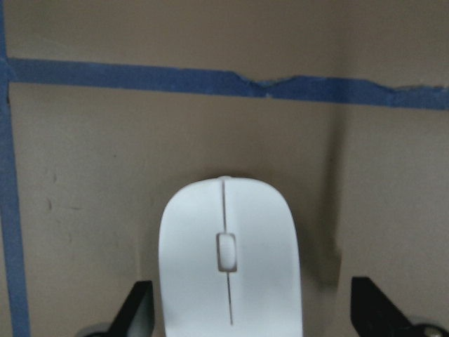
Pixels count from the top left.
Q: Measure the gap from the fingertips to the mouse located at [229, 276]. Tell me briefly.
A: Close to 3.4 cm.
